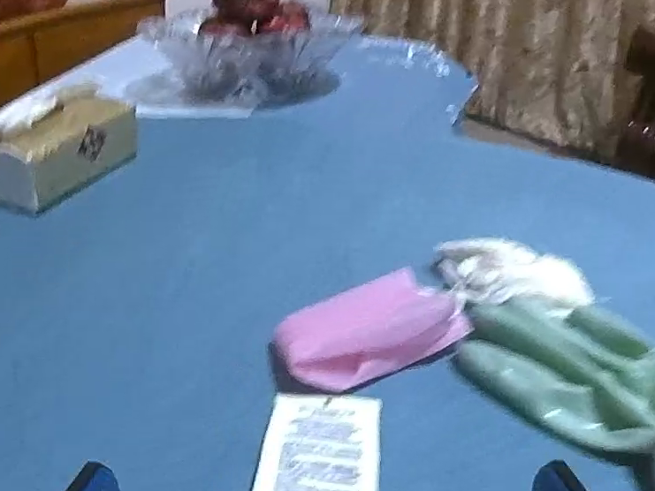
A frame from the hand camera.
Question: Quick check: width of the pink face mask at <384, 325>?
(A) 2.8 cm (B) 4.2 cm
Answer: (B) 4.2 cm

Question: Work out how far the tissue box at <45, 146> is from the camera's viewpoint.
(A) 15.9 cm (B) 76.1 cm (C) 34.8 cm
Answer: (C) 34.8 cm

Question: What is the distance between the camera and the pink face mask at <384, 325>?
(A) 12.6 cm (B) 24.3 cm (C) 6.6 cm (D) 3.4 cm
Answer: (B) 24.3 cm

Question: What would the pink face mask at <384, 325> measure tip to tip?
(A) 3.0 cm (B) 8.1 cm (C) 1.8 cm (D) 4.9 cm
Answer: (B) 8.1 cm

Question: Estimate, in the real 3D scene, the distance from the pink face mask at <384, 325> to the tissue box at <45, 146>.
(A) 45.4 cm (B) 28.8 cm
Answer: (B) 28.8 cm

